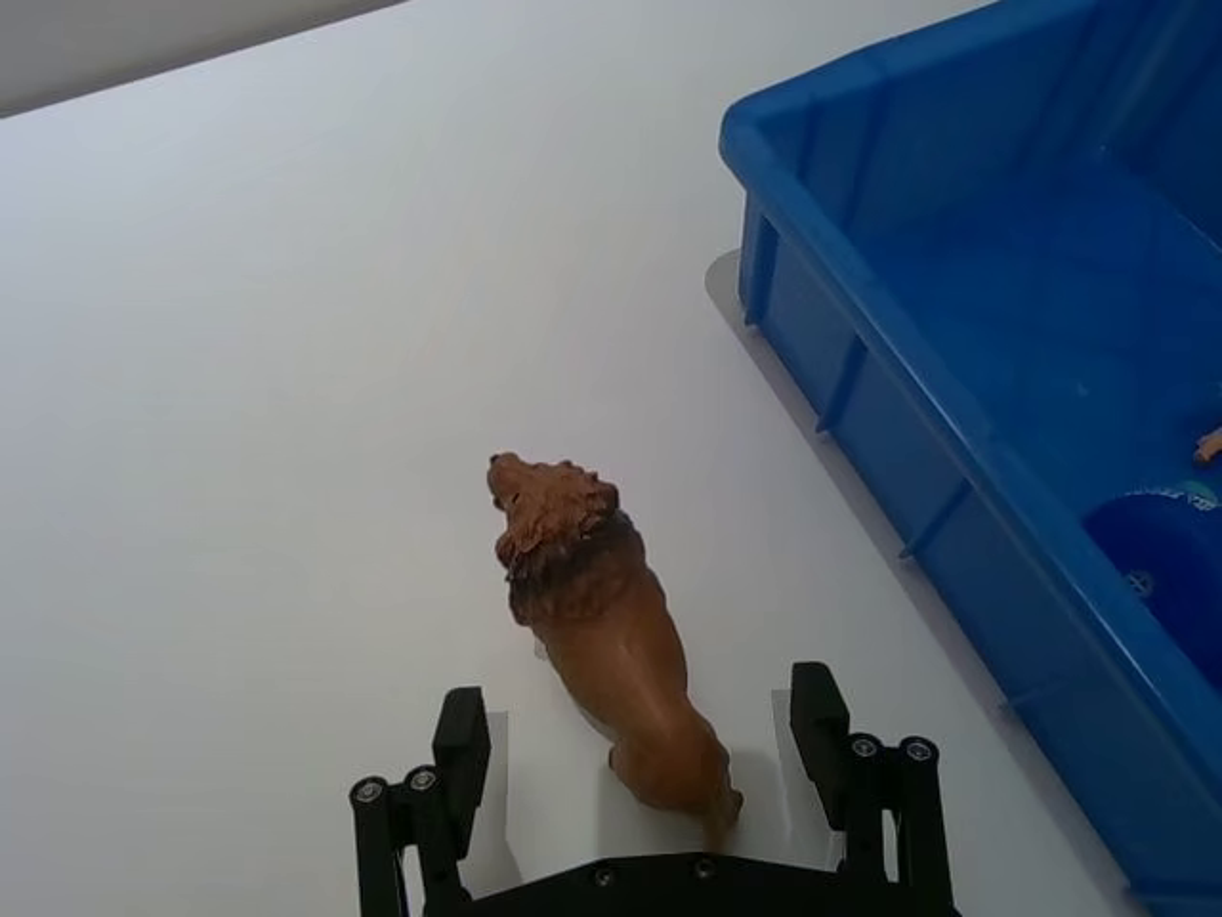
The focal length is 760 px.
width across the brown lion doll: 3cm
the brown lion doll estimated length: 7cm
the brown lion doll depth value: 15cm
